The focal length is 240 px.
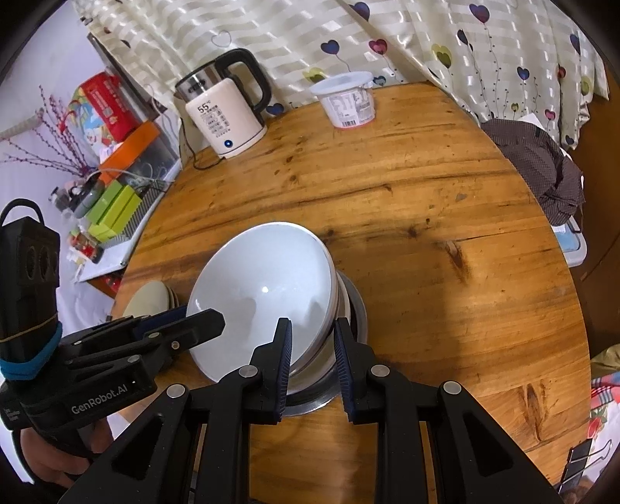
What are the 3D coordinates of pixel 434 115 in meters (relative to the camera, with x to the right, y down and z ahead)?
(0.225, -0.265, 0.323)

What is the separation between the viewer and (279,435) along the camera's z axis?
165mm

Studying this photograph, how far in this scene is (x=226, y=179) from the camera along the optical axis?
1.471 feet

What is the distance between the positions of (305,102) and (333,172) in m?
0.376

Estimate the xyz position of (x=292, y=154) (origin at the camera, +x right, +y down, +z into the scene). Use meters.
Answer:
(-0.031, -0.195, 0.398)

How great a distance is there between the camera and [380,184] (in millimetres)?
275

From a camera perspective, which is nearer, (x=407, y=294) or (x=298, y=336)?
(x=298, y=336)

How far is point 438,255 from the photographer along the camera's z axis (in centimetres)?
19.9

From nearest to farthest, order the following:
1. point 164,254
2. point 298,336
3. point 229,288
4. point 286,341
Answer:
point 286,341 < point 298,336 < point 229,288 < point 164,254

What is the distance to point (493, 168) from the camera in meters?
0.220

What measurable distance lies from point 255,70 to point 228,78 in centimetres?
6.2

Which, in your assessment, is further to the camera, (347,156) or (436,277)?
(347,156)

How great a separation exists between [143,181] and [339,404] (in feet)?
2.746

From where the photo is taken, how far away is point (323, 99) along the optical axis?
0.341 metres

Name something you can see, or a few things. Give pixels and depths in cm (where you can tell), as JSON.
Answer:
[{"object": "steel bowl", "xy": [355, 310]}, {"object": "white plastic tub", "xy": [347, 101], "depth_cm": 32.6}, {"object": "electric kettle", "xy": [225, 113], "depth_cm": 42.1}, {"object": "dark cloth", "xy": [543, 167]}, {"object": "white bowl", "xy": [264, 287], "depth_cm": 18.4}]

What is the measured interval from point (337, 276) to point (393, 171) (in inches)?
8.45

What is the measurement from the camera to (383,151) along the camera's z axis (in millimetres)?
311

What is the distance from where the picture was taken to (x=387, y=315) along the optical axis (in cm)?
19.1
